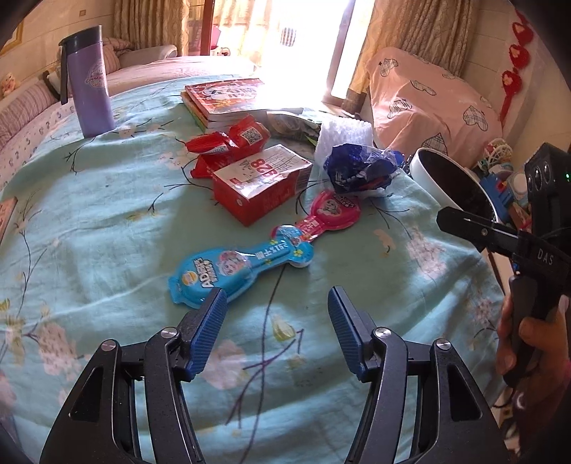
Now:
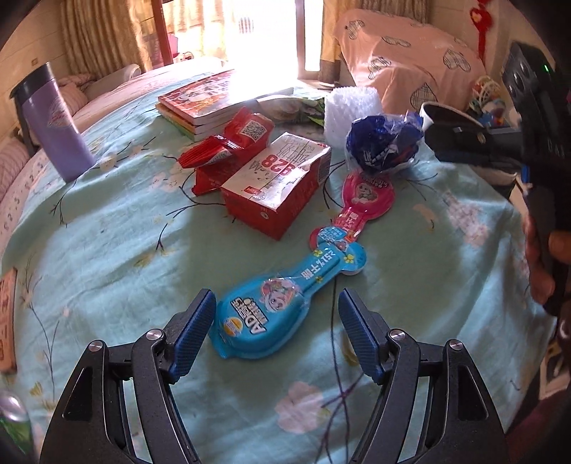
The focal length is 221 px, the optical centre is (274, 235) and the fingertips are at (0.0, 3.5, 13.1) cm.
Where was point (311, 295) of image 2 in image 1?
[258, 272]
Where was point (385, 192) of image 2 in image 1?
[350, 211]
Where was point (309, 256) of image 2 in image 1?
[266, 243]
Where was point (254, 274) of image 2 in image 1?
[219, 246]
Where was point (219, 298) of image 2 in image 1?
[186, 256]
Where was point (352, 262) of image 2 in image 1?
[299, 256]
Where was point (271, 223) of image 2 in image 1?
[243, 210]
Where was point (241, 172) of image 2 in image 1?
[232, 166]
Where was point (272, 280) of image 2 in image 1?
[230, 251]
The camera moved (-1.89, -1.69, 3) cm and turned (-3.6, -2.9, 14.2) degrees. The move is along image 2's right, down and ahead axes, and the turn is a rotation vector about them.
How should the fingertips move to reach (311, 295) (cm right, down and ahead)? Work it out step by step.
Match in image 1: (258, 272)
Lens distortion: small
With the camera's turn undone = (258, 272) rotated by (3.6, 2.9, -14.2) degrees = (277, 259)
Disparity in y = 259 - 295 = -36 px
Pixels from centre = 259 - 235 = 24 px
Depth = (focal length * move down - pixels from centre * move ahead) / disparity = (221 * (-1.69) - 24 * 3) / (-36) = (-373.49 - 72) / (-36) = -445.49 / (-36) = 12.4 cm
Right of the camera = (x - centre x) * depth / focal length = (311 - 274) * 12.4 / 221 = 2.1 cm
Down from the camera = (y - centre y) * depth / focal length = (295 - 235) * 12.4 / 221 = 3.4 cm
From the fingertips = (right, down, depth) - fingertips = (2.1, 3.4, 12.4) - (0.0, 3.5, 13.1) = (2.1, -0.1, -0.7) cm
Between the fingers? maybe
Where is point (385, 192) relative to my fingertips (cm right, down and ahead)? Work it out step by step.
Match in image 1: (350, 211)
Lens distortion: too large to triangulate
Depth by eye: about 15.9 cm
Right of the camera: about 8.9 cm
Down from the camera: about -3.4 cm
From the fingertips = (right, down, depth) - fingertips = (8.9, -3.4, 15.9) - (0.0, 3.5, 13.1) = (8.9, -6.9, 2.8) cm
Between the fingers? no
